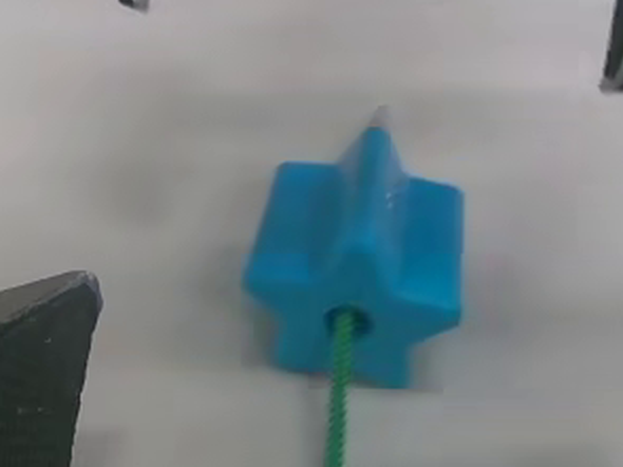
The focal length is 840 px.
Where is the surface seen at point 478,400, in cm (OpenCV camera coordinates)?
(2.7, 2.7, 13.5)

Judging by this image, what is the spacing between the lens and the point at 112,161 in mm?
171

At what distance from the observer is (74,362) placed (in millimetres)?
94

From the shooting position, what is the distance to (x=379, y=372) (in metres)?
0.133

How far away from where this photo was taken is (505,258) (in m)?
0.158

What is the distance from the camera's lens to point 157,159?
172mm

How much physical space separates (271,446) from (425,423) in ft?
0.080

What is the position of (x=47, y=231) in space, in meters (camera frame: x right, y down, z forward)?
(-0.049, 0.000, 0.156)

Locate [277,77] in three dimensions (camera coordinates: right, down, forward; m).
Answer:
(-0.008, -0.037, 0.196)

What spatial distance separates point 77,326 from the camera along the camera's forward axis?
0.095 metres

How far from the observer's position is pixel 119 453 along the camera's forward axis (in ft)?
0.405

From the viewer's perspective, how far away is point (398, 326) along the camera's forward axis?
126 millimetres

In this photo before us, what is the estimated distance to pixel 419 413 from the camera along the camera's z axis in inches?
5.20
